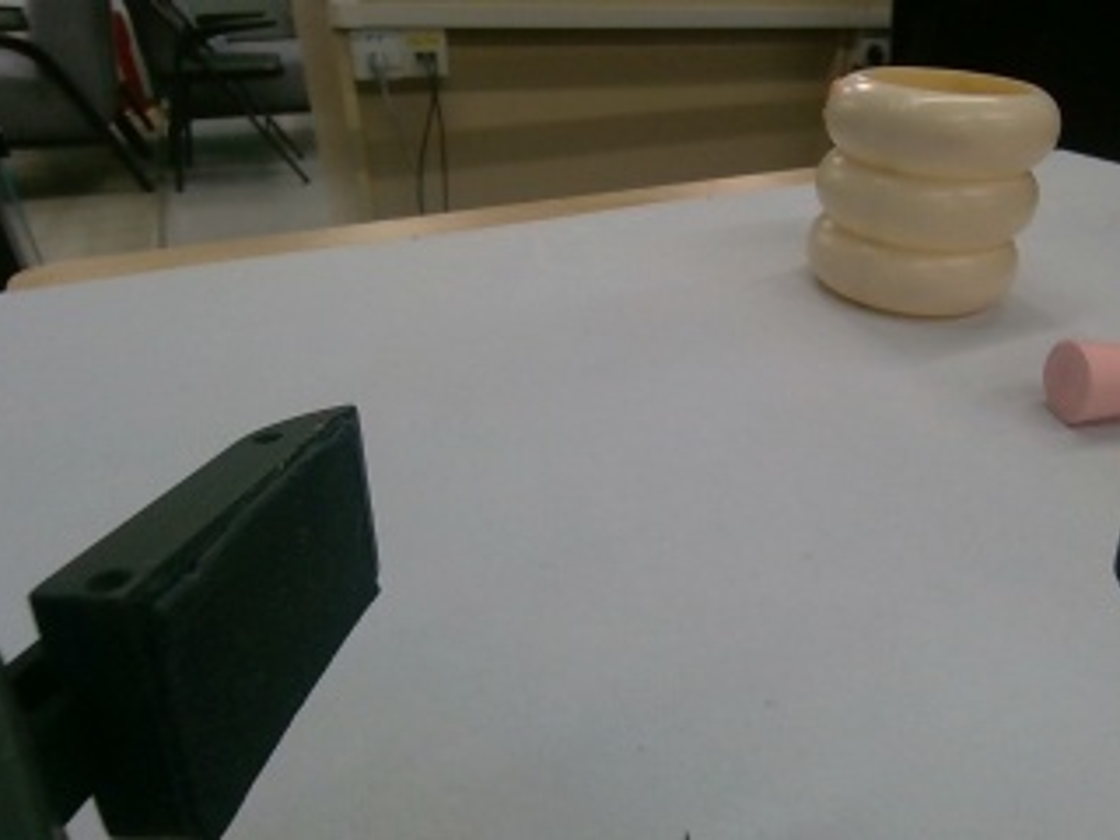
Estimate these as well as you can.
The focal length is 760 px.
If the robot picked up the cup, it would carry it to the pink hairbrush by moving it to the right in the frame.
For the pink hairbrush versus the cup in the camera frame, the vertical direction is down.
